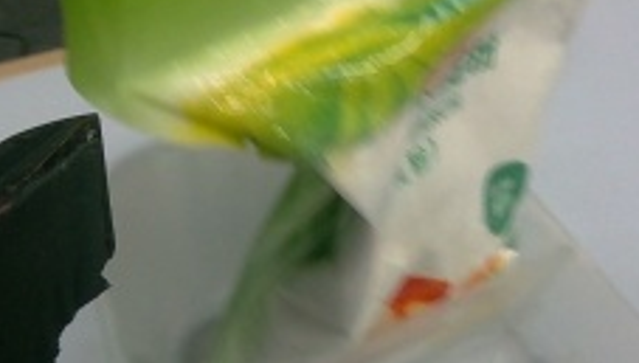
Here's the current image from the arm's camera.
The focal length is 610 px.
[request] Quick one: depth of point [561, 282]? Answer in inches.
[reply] That's 8.4 inches.
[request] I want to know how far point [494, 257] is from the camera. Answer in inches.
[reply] Approximately 7.7 inches.
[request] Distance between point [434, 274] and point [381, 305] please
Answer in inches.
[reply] I get 0.8 inches.
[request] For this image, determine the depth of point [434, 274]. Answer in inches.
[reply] Around 7.0 inches.
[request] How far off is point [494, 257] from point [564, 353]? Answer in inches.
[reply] Somewhere around 2.3 inches.
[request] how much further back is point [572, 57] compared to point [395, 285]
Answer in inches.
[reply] Just about 6.8 inches.
